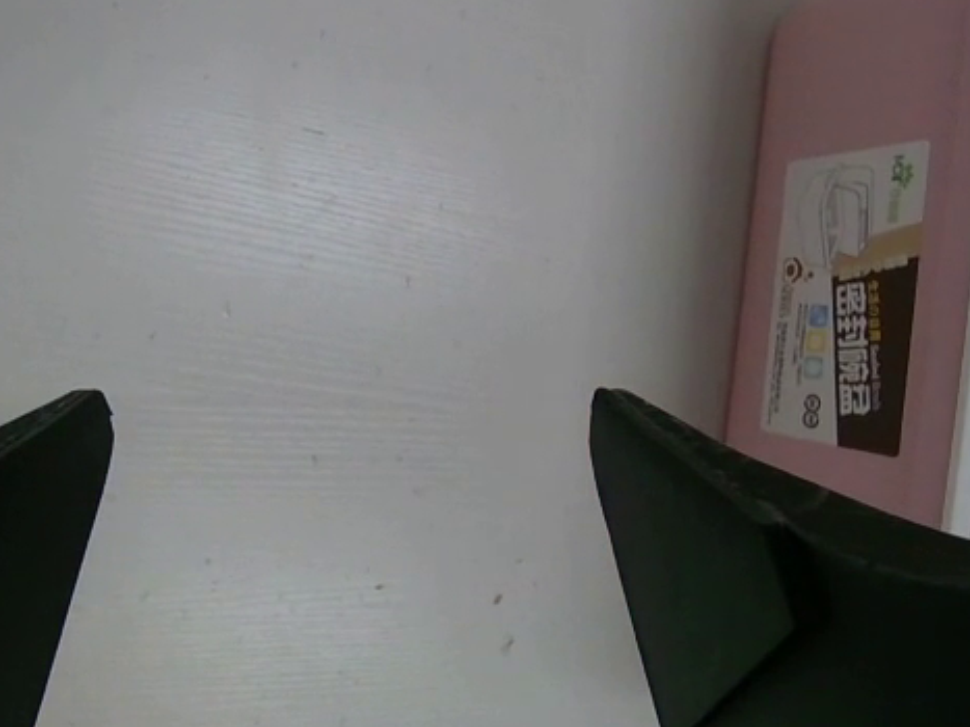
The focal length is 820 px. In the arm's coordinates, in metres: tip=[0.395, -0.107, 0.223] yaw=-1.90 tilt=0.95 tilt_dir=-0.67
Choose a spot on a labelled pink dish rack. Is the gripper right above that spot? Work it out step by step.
Labelled pink dish rack: at (844, 100)
Spot straight below the gripper: (148, 351)
Gap right in the picture ≈ 0.342 m
Gap up in the picture ≈ 0.123 m
Picture right, in the arm's axes = (cos(yaw), sin(yaw)) = (cos(-1.90), sin(-1.90)) = (-0.323, -0.946)
Picture up, in the arm's axes = (-sin(yaw), cos(yaw)) = (0.946, -0.323)
Move = gap right · picture right + gap up · picture up = 0.342 · (-0.323, -0.946) + 0.123 · (0.946, -0.323) = (0.006, -0.363) m
New position = tip + move = (0.395, -0.107) + (0.006, -0.363) = (0.401, -0.470) m
Length of the move = √(0.006² + (-0.363)²) = 0.363 m
Lined up (within 0.02 m)? 0.363 ≥ 0.02, so no
